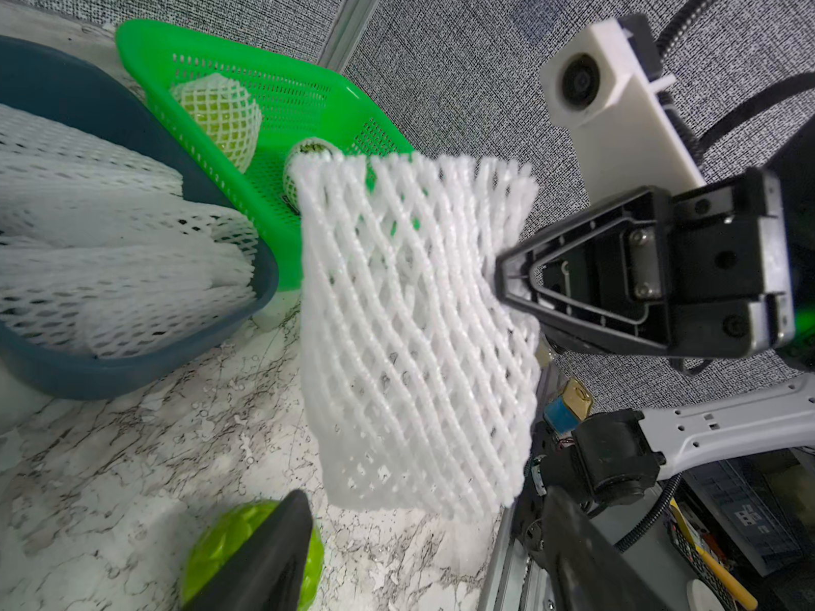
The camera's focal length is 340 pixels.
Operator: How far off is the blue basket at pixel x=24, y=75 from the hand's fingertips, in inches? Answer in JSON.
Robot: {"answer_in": 15.2}
